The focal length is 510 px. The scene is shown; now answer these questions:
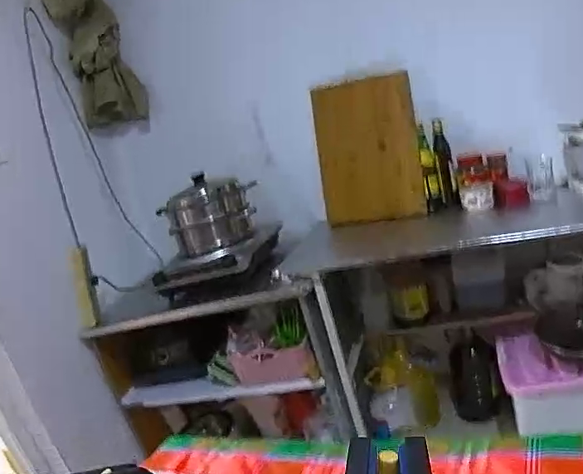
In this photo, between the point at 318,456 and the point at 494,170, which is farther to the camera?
the point at 494,170

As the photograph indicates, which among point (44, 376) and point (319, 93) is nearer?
point (44, 376)

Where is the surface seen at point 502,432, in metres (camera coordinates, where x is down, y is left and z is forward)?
(0.603, -0.656, 1.415)

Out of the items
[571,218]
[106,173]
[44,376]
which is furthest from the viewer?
[106,173]

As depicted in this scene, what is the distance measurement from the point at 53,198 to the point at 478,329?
1.36 metres

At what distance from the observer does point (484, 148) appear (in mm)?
1460

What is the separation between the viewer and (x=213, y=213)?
141.3 centimetres

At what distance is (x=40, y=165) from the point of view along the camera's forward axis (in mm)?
1371

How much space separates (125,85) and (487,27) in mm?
1179

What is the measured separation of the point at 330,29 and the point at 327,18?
0.04 meters

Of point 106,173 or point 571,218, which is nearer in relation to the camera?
point 571,218

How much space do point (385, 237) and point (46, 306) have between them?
3.128 ft

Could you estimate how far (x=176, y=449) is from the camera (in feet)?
2.06

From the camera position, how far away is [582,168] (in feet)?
4.18

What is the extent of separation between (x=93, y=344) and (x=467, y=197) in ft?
3.87

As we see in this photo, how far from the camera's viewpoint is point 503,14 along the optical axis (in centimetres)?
134.9

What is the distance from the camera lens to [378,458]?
101 millimetres

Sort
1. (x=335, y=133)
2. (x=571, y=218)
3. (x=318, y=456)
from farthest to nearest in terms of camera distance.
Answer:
(x=335, y=133), (x=571, y=218), (x=318, y=456)

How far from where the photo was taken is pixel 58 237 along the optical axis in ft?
4.61

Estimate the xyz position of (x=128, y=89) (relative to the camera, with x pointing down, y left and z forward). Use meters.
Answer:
(-0.523, 0.573, 1.671)

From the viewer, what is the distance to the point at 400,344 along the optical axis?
157.3cm

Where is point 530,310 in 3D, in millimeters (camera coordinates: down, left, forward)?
(199, -687, 1352)

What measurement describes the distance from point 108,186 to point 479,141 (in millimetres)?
1191
